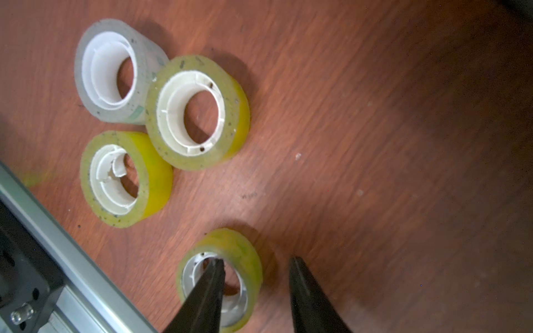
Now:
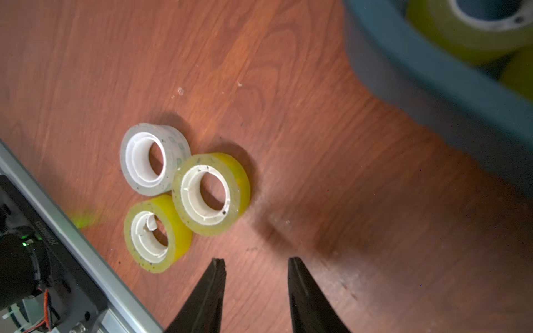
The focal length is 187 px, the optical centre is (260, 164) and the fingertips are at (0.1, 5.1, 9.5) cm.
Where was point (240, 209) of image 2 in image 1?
[237, 138]
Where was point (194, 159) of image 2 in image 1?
[176, 63]
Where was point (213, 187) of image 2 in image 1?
[201, 117]
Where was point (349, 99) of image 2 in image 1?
out of view
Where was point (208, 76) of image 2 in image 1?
out of view
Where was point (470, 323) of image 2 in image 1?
out of view
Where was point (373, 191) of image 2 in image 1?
[416, 102]
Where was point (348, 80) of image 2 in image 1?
out of view
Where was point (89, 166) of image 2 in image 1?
[39, 103]
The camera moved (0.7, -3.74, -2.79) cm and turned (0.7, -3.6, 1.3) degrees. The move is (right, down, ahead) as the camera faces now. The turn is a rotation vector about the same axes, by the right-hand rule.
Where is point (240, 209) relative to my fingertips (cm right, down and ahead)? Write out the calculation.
In image 1: (237, 138)
Lens distortion: small
Corrected for the turn = (237, 138) rotated by (-0.7, 3.6, -1.3) degrees = (248, 141)
Parallax in y = 141 − 209 = -68 px
Pixels from centre = 141 − 164 = -23 px
Depth = (focal length × move down − pixels from centre × move ahead) / parallax = (187 × (-3.74) − (-23) × (-2.79)) / (-68) = (-699.38 − 64.17) / (-68) = -763.55 / (-68) = 11.2 cm
Right of the camera ≈ -1.2 cm
Down from the camera ≈ 2.5 cm
Offset = (right, down, depth) − fingertips = (-1.2, 2.5, 11.2) − (0.1, 5.1, 9.5) = (-1.3, -2.6, 1.7) cm
Between the fingers? no
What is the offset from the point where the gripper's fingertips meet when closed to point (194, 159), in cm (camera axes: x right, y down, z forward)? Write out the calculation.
In image 1: (176, 63)
Lens distortion: small
Corrected for the turn = (176, 63) rotated by (-0.7, 3.6, -1.3) degrees = (188, 70)
Parallax in y = 70 − 159 = -89 px
Pixels from centre = 70 − 164 = -94 px
Depth = (focal length × move down − pixels from centre × move ahead) / parallax = (187 × (-3.74) − (-94) × (-2.79)) / (-89) = (-699.38 − 262.26) / (-89) = -961.64 / (-89) = 10.8 cm
Right of the camera = (x − centre x) × depth / focal length = (194 − 260) × 10.8 / 187 = -3.8 cm
Down from the camera = (y − centre y) × depth / focal length = (159 − 164) × 10.8 / 187 = -0.3 cm
Offset = (right, down, depth) − fingertips = (-3.8, -0.3, 10.8) − (0.1, 5.1, 9.5) = (-3.9, -5.4, 1.3) cm
Between the fingers? no
